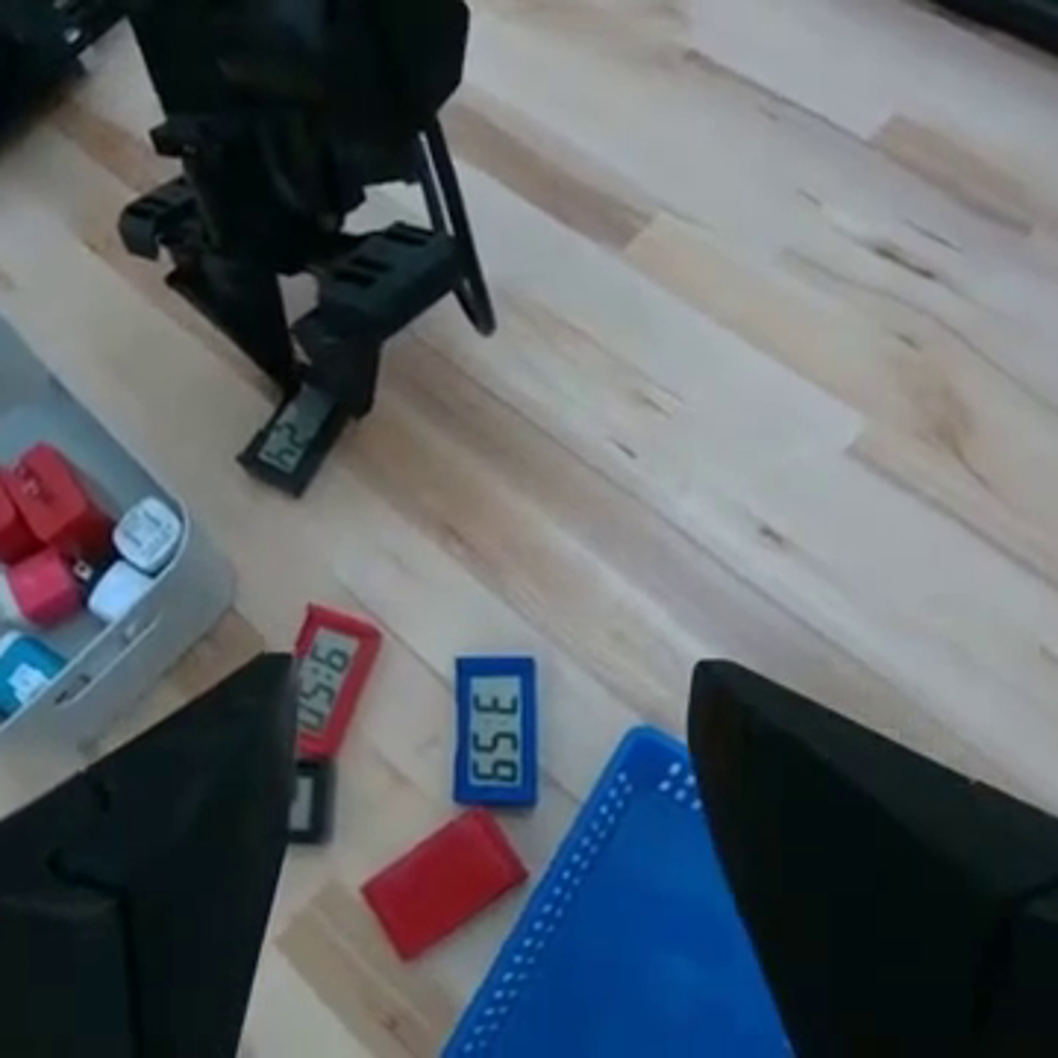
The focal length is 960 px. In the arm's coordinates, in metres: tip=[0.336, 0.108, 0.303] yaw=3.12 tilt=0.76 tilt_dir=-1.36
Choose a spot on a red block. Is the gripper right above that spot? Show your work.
Red block: at (445, 880)
Going straight down, the gripper lands at: (588, 845)
Offset right in the image ≈ -0.060 m
Offset up in the image ≈ -0.012 m
Image right, in the arm's axes = (cos(yaw), sin(yaw)) = (cos(3.12), sin(3.12)) = (-1.000, 0.022)
Image up, in the arm's axes = (-sin(yaw), cos(yaw)) = (-0.022, -1.000)
Move = offset right × image right + offset up × image up = -0.060 × (-1.000, 0.022) + (-0.012) × (-0.022, -1.000) = (0.060, 0.011) m
Goal = tip + move = (0.336, 0.108) + (0.060, 0.011) = (0.396, 0.119) m
Distance to move = √(0.060² + 0.011²) = 0.061 m
Lined up (within 0.02 m)? 0.061 ≥ 0.02, so no
